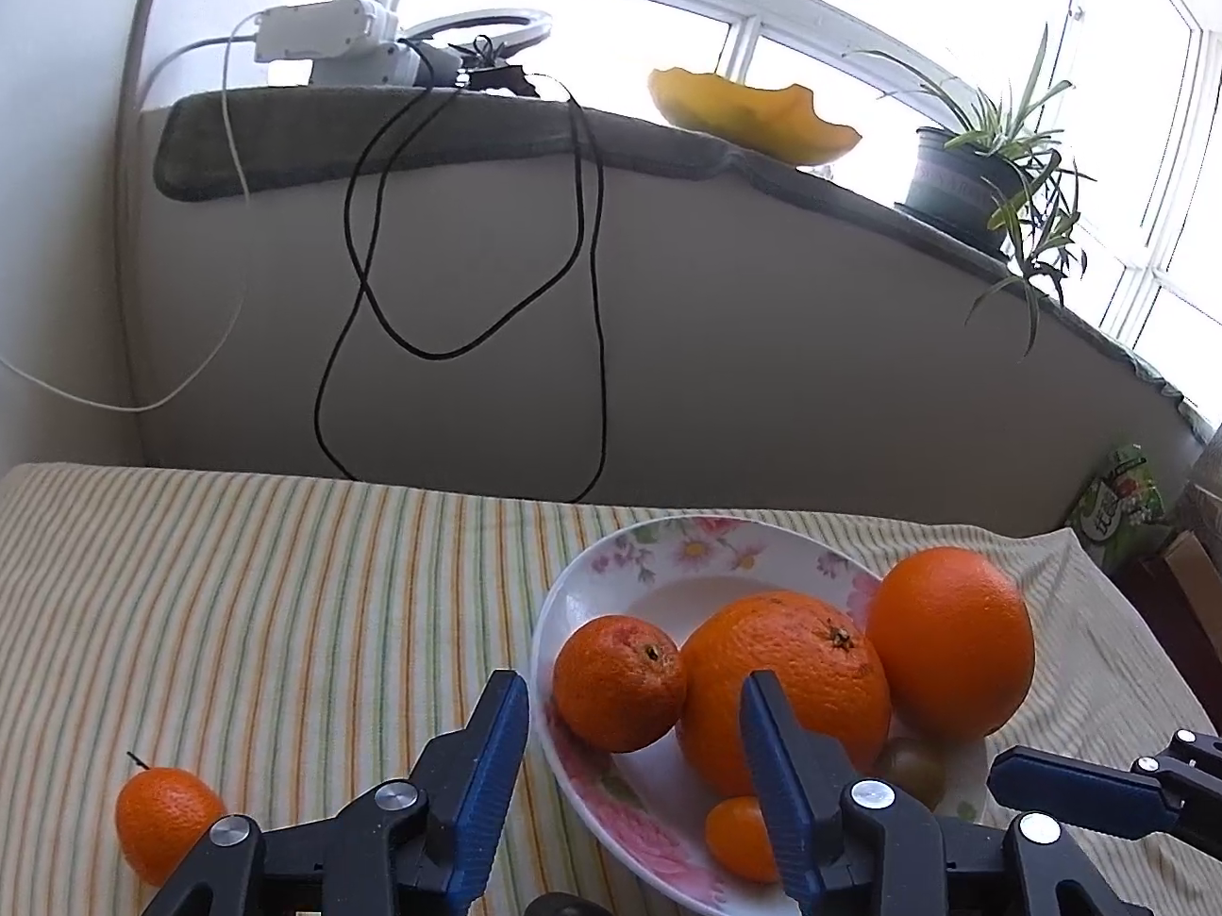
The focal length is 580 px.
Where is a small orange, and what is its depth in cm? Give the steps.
Pixel: (618, 683)
Edges: (619, 614), (619, 753)
Apparent span = 753 − 614 = 139 px
True span ≈ 3.8 cm
Depth = focal length × true span / apparent span = 580 × 3.8 / 139 = 15.9 cm
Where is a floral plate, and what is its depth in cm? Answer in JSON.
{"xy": [703, 551], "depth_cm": 24.0}
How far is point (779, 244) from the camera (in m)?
0.395
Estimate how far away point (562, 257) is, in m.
0.369
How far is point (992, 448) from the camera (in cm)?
59.1
